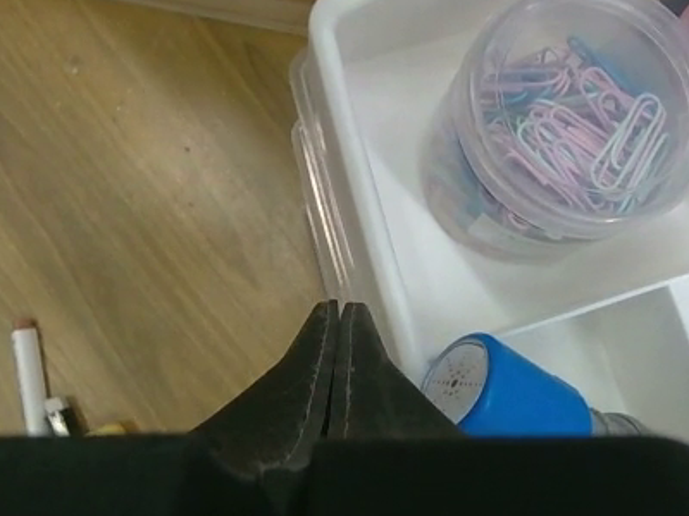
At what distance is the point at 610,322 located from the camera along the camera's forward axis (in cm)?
18.0

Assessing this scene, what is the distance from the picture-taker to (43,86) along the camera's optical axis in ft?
1.332

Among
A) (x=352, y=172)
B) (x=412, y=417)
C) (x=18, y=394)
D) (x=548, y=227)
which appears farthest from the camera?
(x=18, y=394)

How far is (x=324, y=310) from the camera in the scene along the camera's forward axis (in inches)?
5.56

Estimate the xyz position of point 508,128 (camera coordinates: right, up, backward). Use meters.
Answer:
(0.038, 0.030, -0.156)

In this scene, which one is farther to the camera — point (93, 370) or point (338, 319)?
point (93, 370)

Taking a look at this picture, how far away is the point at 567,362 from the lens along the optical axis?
18.9 centimetres

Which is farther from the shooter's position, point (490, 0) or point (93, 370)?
point (93, 370)

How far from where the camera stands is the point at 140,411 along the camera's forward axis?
37.9 cm

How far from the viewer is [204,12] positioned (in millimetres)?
411

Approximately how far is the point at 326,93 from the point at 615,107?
0.240ft

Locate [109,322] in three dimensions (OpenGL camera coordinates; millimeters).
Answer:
(-132, -36, -386)

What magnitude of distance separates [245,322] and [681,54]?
285 millimetres

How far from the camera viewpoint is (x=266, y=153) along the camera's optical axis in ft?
1.332

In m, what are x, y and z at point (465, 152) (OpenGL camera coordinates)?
(0.028, 0.025, -0.155)

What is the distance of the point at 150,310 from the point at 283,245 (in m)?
0.083

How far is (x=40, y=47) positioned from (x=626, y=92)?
36.7 centimetres

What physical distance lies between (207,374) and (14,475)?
14.12 inches

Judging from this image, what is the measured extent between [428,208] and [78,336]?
262 millimetres

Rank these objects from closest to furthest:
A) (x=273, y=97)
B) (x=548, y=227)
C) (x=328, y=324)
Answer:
(x=328, y=324) < (x=548, y=227) < (x=273, y=97)

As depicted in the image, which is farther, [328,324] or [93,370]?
[93,370]

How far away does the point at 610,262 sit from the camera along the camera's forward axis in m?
0.193

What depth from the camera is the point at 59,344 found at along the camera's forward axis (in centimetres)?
38.3
